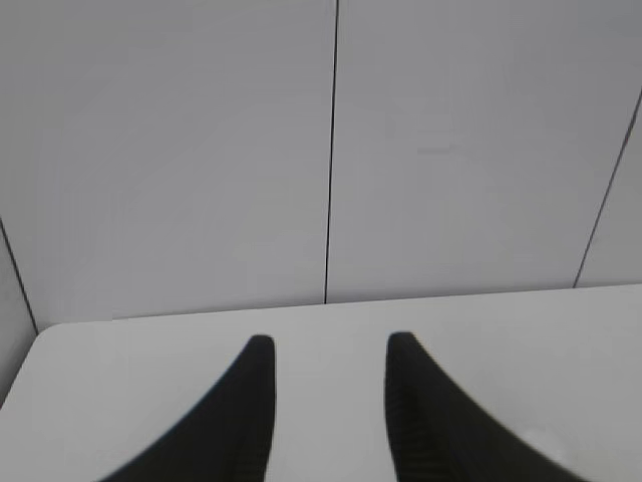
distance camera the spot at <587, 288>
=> 672 millimeters.
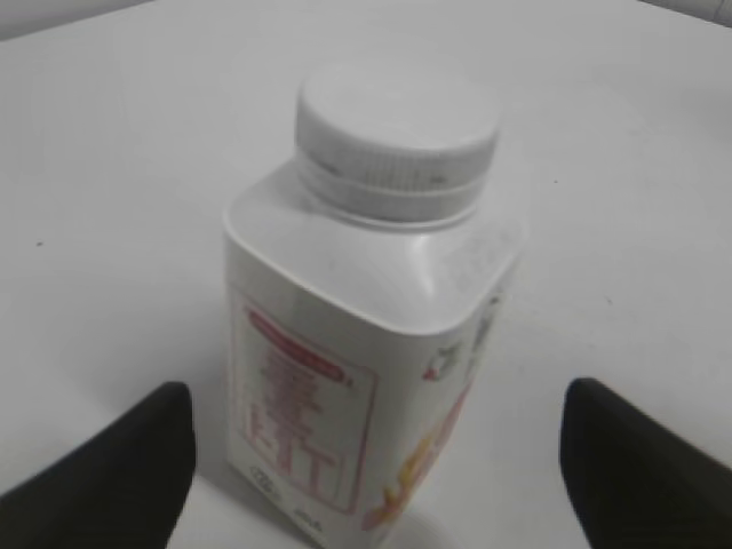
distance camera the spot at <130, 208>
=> 202 millimeters.
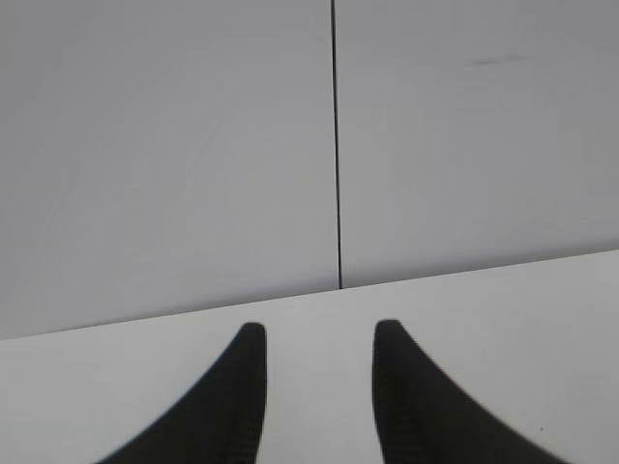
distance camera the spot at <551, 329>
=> 393 millimeters.
